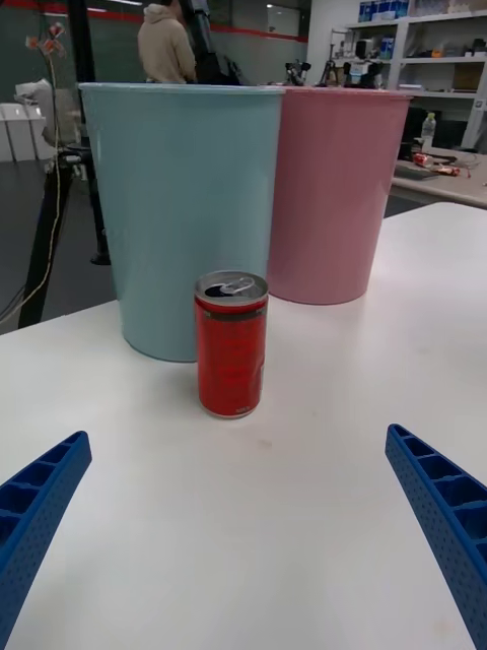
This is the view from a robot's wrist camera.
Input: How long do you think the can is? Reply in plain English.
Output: 112 millimetres.
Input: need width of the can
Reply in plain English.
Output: I'd put it at 49 millimetres.
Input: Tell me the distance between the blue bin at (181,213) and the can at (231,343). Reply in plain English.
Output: 105 millimetres or so.
